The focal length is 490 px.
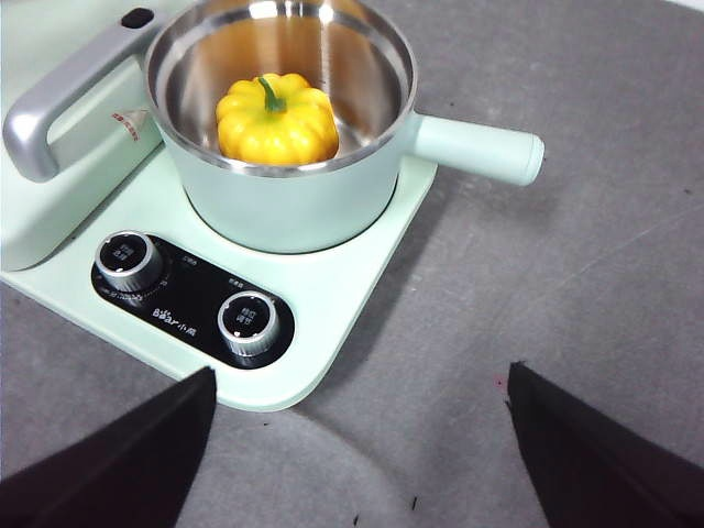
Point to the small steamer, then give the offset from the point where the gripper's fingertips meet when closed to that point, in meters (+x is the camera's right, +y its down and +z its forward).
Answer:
(296, 197), offset (-0.036, -0.065, 0.150)

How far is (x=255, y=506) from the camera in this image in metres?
0.300

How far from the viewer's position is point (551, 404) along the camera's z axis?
0.320 ft

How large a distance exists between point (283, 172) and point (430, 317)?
0.172 meters

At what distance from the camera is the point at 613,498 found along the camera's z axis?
0.079 meters

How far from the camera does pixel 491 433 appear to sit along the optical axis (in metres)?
0.329

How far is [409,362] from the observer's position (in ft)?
1.150

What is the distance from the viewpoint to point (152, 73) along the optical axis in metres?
0.279

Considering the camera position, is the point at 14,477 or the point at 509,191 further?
the point at 509,191

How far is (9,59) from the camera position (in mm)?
353

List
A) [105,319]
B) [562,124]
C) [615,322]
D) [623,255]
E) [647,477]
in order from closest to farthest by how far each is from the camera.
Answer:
[647,477] < [105,319] < [615,322] < [623,255] < [562,124]

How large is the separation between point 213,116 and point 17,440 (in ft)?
0.791

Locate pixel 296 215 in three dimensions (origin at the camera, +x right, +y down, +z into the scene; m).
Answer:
(-0.037, -0.028, 0.287)

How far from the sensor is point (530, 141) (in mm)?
297

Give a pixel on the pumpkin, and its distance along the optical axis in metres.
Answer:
[276, 118], 0.316 metres

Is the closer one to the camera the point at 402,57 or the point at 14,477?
the point at 14,477

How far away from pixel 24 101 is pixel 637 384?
0.429 m

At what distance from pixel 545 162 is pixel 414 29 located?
0.211 metres

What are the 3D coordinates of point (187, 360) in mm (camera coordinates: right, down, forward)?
(-99, 56, 285)
